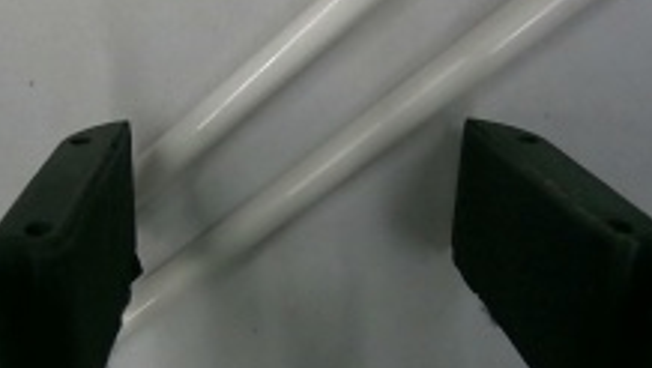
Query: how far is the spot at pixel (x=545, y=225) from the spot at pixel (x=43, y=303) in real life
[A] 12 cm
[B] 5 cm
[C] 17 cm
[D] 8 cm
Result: [B] 5 cm
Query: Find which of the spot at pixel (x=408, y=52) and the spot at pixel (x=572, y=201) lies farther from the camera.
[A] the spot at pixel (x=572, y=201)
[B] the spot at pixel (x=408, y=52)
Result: [B] the spot at pixel (x=408, y=52)
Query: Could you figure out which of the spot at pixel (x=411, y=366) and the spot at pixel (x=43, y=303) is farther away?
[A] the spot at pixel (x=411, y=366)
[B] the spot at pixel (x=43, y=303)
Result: [A] the spot at pixel (x=411, y=366)
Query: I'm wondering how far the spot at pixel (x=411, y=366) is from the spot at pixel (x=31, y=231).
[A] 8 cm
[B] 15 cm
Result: [A] 8 cm
